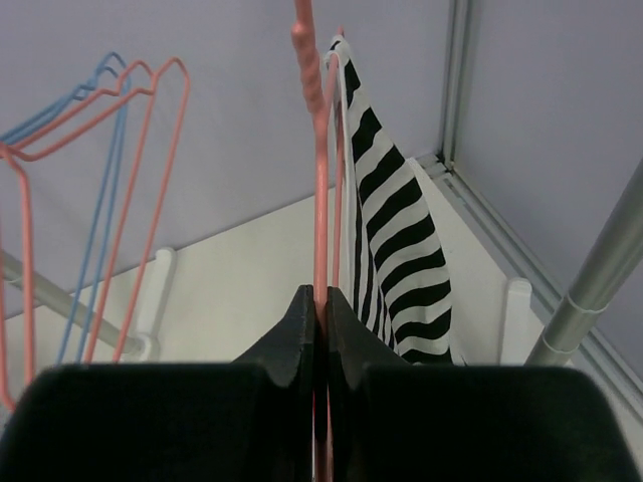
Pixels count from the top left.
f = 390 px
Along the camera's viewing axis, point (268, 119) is 58 centimetres out.
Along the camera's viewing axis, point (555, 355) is 28 centimetres out.
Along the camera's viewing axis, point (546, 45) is 45 centimetres out.
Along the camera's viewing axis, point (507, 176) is 62 centimetres out.
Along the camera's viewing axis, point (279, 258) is 67 centimetres out.
